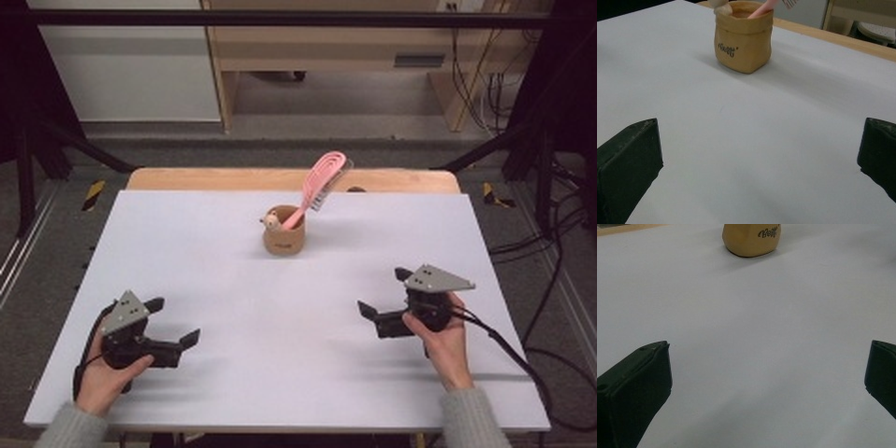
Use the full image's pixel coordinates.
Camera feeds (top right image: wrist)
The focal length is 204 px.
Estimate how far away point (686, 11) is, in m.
0.506
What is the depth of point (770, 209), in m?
0.154
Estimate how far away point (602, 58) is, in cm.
33.9
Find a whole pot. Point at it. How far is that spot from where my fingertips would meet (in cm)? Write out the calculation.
Where the fingertips would meet: pixel (756, 123), depth ≈ 11.2 cm
Whole pot: pixel (744, 42), depth ≈ 25.7 cm
Ahead = object depth - fingertip depth = 25.7 - 11.2 = 14.5 cm
Right of the fingertips ≈ -0.4 cm
Down from the fingertips ≈ -9.4 cm
Distance = √(ahead² + right² + down²) = √(14.5² + (-0.4)² + (-9.4)²) = 17.3 cm
